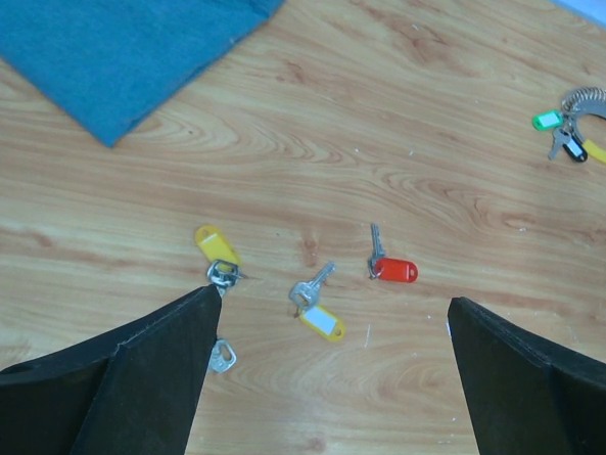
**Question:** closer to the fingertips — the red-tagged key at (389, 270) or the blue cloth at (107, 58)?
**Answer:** red-tagged key

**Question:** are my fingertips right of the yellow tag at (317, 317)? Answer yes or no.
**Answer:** yes

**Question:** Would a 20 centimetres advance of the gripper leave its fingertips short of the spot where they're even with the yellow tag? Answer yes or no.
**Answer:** no

